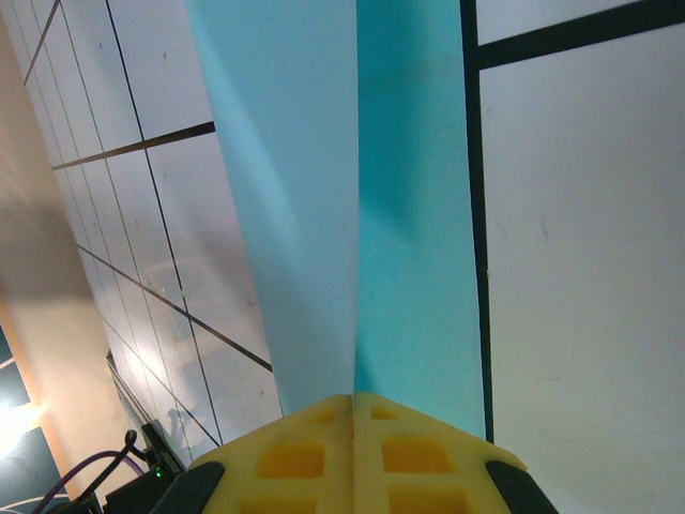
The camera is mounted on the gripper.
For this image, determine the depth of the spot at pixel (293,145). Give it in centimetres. approx. 12.0 cm
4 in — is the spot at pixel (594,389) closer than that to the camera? yes
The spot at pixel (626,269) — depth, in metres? approx. 0.065 m
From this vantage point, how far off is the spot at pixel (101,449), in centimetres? approx. 69.0 cm
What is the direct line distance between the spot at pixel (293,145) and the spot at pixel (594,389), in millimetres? approx. 93 mm
